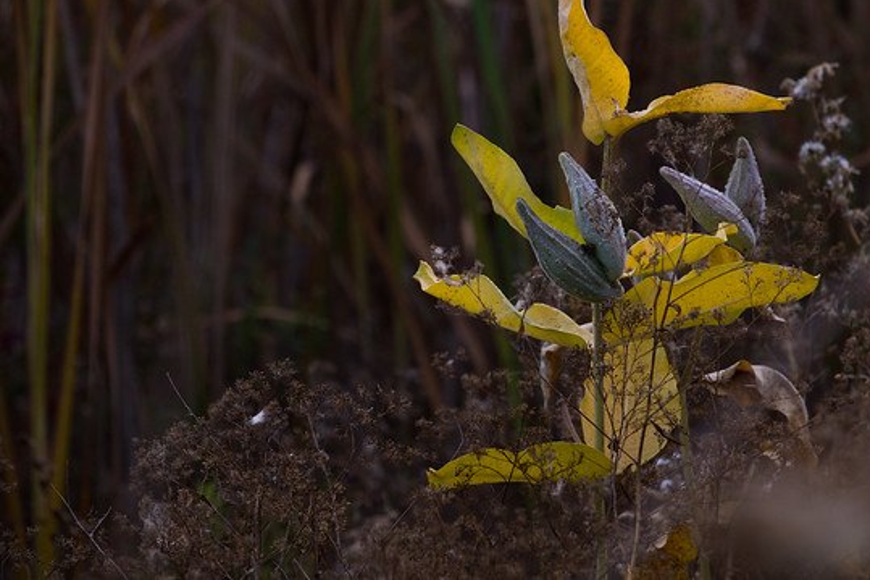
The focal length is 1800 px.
Is the milkweed pod at <596, 218> bigger than the yellow leaf at <709, 296>, or the other way around?
[A] the milkweed pod [B] the yellow leaf
[B] the yellow leaf
Between the milkweed plant at <623, 275> and the yellow leaf at <709, 296>, how far is it?
[A] 28 cm [B] 13 cm [C] 6 cm
[C] 6 cm
How much distance separates the camera from the milkweed pod at <596, 218>?
[A] 69 cm [B] 118 cm
[B] 118 cm
what depth is the drooping brown leaf at <765, 396> at
[A] 131 cm [B] 455 cm [C] 850 cm [D] 244 cm
[A] 131 cm
Does the milkweed pod at <596, 218> measure less than 1.7 cm from side to side?
[A] No [B] Yes
[A] No
Guess how far the yellow leaf at <709, 296> is from the lens.
[A] 60 cm [B] 85 cm [C] 120 cm
[C] 120 cm
